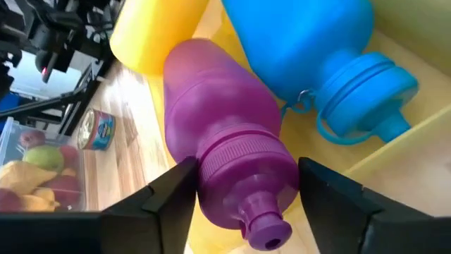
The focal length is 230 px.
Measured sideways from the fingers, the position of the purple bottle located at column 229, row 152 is 0.9 cm to the left.
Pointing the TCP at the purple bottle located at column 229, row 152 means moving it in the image up.
